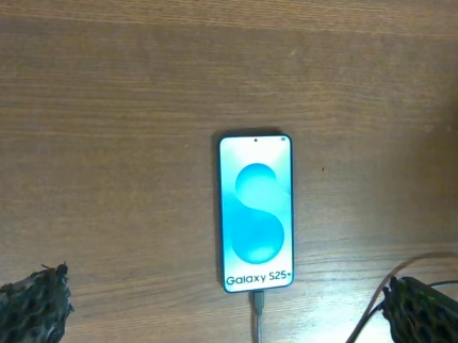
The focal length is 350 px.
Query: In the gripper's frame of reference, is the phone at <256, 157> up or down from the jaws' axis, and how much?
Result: Move the gripper 6.7 centimetres down.
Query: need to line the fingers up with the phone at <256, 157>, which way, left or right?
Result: Confirmed: right.
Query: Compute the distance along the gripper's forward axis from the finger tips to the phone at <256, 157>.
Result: The phone at <256, 157>: 24.2 centimetres.
